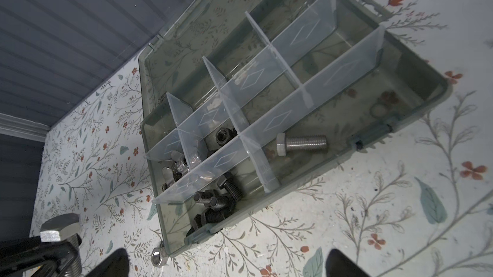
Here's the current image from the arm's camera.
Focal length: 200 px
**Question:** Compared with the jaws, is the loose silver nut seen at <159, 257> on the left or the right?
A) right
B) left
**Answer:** B)

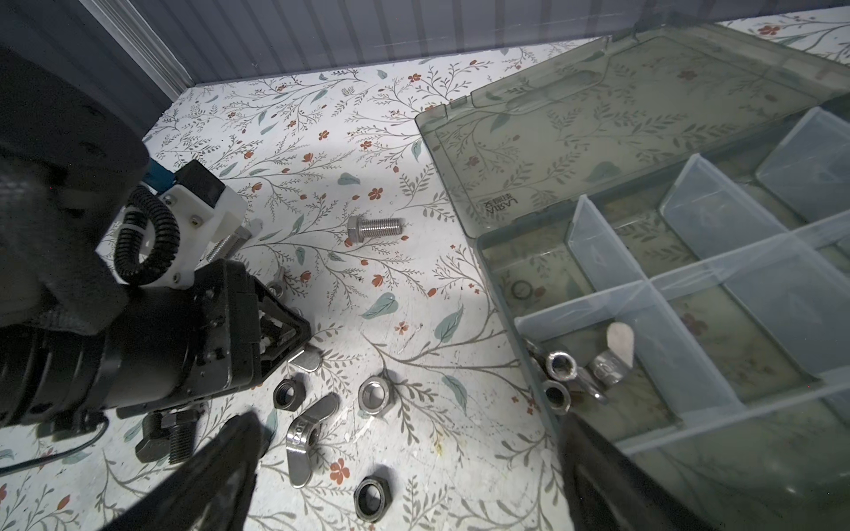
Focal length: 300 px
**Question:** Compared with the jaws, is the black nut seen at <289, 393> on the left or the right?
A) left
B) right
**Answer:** A)

